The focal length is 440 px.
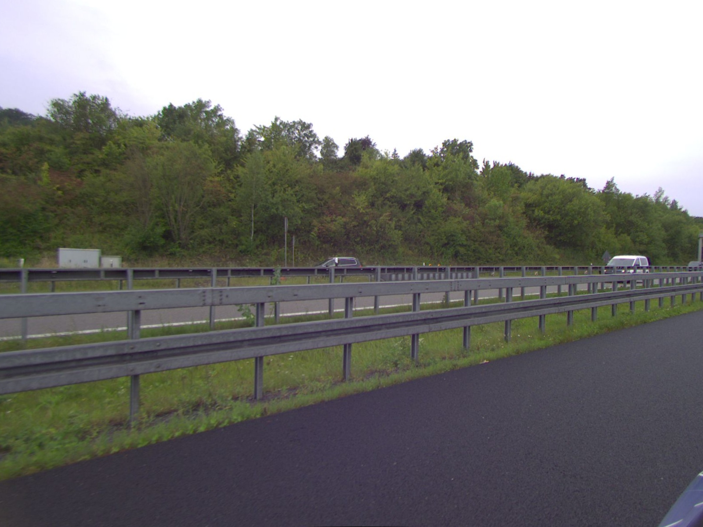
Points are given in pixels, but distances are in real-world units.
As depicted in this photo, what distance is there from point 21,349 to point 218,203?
126ft

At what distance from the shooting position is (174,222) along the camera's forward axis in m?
35.9

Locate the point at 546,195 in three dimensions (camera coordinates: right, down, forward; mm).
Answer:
(28604, -9651, 63134)

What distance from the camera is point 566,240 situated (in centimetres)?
6162

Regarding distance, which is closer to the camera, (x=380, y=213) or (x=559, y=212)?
(x=380, y=213)

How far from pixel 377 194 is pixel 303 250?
12.0m

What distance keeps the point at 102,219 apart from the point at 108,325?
3382cm

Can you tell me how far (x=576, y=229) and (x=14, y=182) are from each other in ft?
202

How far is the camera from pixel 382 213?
4490 cm

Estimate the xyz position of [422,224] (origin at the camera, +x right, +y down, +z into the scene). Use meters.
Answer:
(7.64, -4.01, 46.70)

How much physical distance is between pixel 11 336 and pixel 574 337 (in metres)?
9.41

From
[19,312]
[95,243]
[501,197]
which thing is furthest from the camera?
[501,197]

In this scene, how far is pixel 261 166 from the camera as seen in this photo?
122ft

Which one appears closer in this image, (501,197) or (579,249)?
(501,197)

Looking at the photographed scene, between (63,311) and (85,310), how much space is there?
170mm

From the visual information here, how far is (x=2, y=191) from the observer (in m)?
31.2

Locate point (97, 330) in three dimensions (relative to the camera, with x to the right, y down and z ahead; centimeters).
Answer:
(-420, 106, 734)

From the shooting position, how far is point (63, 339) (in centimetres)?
640

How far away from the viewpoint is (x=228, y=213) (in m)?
39.2

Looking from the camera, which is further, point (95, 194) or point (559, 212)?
point (559, 212)

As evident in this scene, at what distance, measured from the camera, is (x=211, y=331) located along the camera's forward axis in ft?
25.2

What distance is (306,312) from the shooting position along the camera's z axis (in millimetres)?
10051

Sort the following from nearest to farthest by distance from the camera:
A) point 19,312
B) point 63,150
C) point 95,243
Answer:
point 19,312 → point 95,243 → point 63,150
